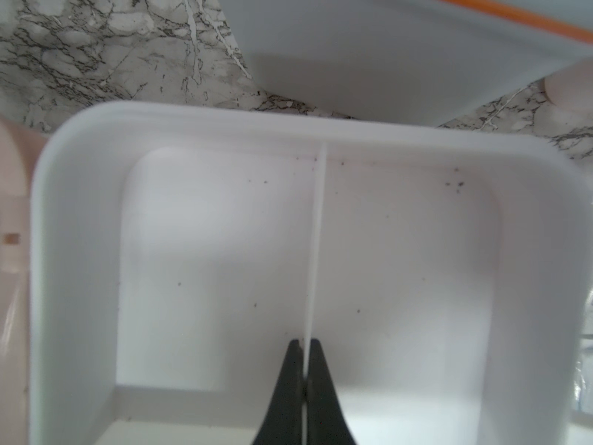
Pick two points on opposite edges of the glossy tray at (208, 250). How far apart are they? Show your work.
Real size ≈ 16.9 cm
Opposite edges: (30, 273), (590, 277)
Size in the image = √((590 − 30)² + (277 − 273)²) = 560 px
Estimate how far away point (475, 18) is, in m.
0.07
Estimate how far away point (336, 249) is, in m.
0.10
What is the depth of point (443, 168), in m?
0.10
